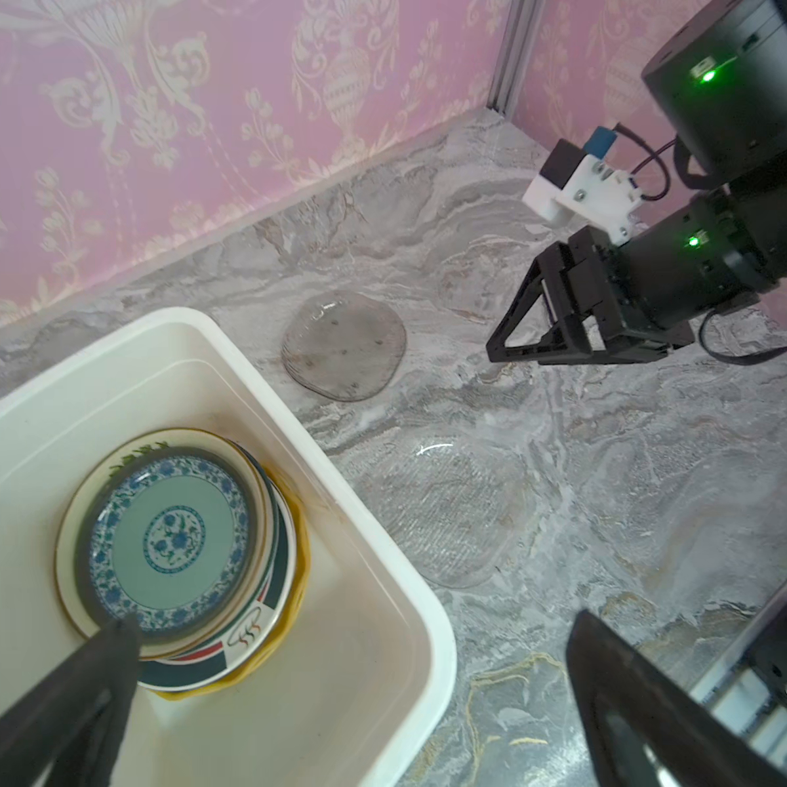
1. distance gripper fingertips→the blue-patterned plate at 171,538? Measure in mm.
349 millimetres
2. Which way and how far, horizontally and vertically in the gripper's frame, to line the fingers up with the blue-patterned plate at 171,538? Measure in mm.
left 158 millimetres / down 202 millimetres
